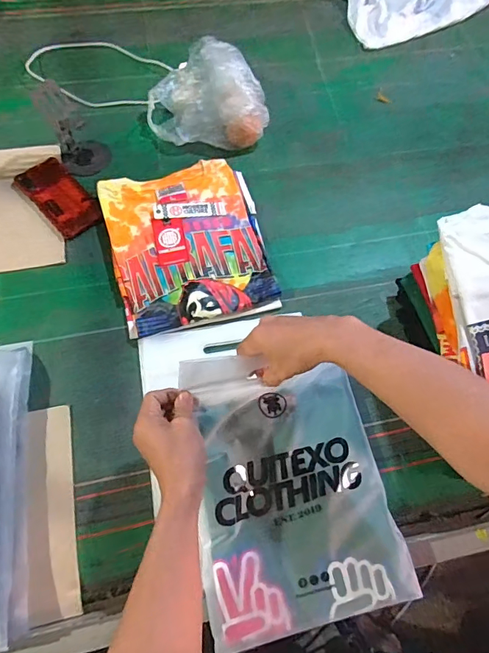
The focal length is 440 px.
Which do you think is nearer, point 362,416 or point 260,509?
point 260,509

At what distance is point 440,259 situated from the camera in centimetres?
54.2

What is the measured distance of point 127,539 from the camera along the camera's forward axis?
565 mm

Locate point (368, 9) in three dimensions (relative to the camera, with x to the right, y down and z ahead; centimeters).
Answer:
(28.1, -71.7, 99.5)

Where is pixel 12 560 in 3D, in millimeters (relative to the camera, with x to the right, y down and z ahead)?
(-269, 273, 520)

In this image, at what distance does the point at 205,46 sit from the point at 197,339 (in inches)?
21.44

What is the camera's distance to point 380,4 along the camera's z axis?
3.265ft

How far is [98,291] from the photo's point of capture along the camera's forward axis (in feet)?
2.31

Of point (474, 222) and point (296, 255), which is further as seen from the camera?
point (296, 255)

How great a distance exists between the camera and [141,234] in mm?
706

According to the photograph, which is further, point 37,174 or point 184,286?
point 37,174

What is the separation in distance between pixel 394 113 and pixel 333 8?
345mm

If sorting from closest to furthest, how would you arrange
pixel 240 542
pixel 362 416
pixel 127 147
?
pixel 240 542, pixel 362 416, pixel 127 147

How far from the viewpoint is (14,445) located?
57.2cm

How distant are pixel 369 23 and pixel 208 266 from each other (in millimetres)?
728

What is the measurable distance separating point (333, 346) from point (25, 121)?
2.761 ft

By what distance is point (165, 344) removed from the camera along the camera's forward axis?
641 mm

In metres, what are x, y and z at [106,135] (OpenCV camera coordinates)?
(-0.257, -0.356, 0.839)

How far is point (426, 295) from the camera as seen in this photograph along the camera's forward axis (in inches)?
22.44

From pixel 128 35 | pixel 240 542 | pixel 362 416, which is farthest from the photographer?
pixel 128 35

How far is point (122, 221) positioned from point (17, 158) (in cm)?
29.4

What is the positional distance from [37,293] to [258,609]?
0.54 m

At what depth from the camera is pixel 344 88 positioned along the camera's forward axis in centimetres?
90.6
